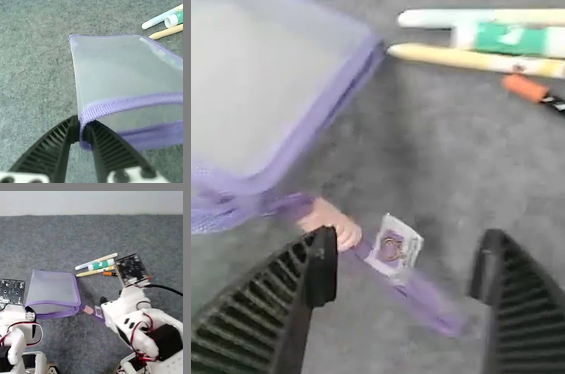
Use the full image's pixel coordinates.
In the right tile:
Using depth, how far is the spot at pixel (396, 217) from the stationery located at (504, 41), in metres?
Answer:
The direct distance between the spot at pixel (396, 217) and the stationery located at (504, 41) works out to 0.136 m.
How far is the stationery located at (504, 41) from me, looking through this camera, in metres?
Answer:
The stationery located at (504, 41) appears at a camera distance of 0.321 m.
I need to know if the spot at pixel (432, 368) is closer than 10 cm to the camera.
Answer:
nope
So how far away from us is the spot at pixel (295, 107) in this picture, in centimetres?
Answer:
The depth of the spot at pixel (295, 107) is 33.6 cm.
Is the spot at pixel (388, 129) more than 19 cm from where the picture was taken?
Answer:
yep
